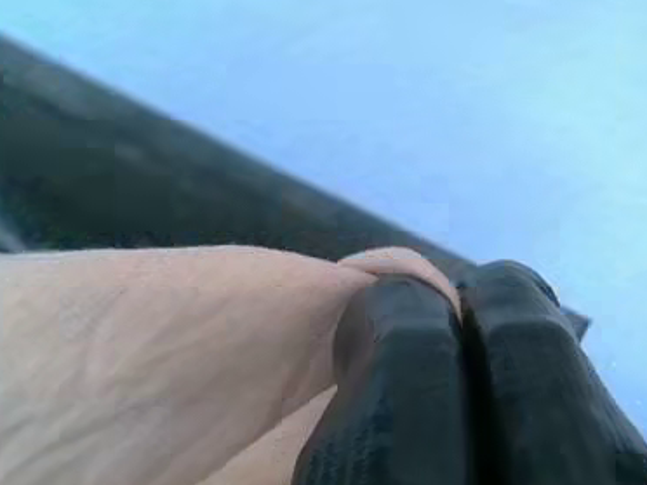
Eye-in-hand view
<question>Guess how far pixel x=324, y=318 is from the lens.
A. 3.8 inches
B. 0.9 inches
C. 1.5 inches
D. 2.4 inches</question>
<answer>A. 3.8 inches</answer>
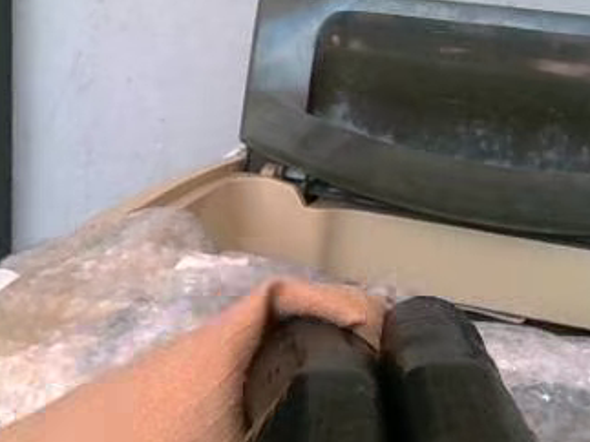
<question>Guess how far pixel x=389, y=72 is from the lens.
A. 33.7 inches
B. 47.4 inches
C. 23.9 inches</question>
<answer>C. 23.9 inches</answer>
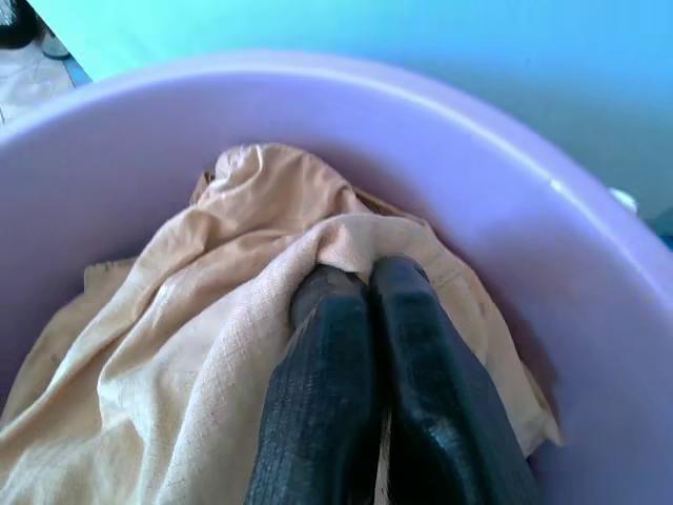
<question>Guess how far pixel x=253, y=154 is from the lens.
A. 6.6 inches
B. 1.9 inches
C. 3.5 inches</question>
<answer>A. 6.6 inches</answer>
